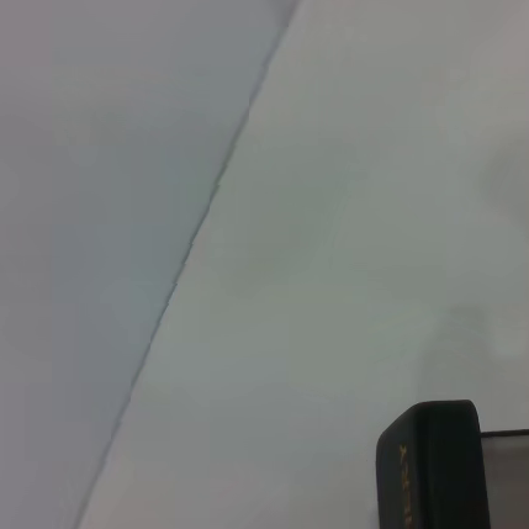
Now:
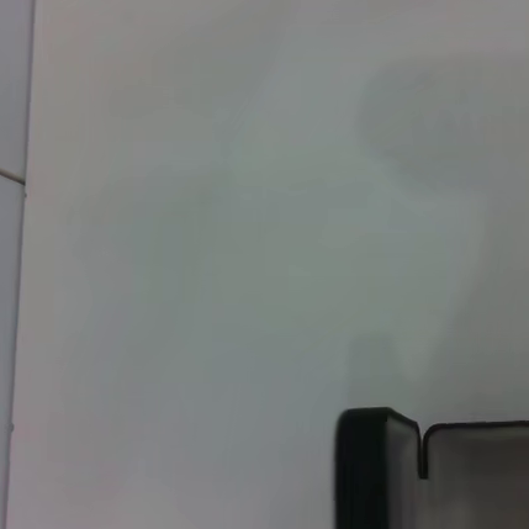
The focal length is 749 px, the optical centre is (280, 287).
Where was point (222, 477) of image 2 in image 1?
[380, 280]
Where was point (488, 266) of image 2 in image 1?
out of view
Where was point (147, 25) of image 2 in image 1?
out of view
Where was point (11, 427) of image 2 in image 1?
[213, 196]
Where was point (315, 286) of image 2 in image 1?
[515, 163]
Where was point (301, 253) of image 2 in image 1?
[512, 135]
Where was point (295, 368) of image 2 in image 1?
[473, 218]
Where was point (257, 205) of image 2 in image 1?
[487, 88]
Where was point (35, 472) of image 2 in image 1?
[220, 235]
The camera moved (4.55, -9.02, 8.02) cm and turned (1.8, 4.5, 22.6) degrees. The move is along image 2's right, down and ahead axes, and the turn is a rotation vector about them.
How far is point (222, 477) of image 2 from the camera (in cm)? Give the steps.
Match in image 1: (380, 280)
Lens distortion: small
With the camera's turn undone = (380, 280) rotated by (-1.8, -4.5, -22.6) degrees = (316, 277)
Shift in y = 277 - 477 = -200 px
Pixels from centre = 277 - 287 = -10 px
Depth = (focal length * move down - pixels from centre * move ahead) / shift = (749 * (-9.02) - (-10) * 8.02) / (-200) = (-6755.98 - (-80.2)) / (-200) = -6675.78 / (-200) = 33.4 cm
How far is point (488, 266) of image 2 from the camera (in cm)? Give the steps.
Match in image 1: out of view, so can't triangulate
Depth by eye ~ 29.4 cm
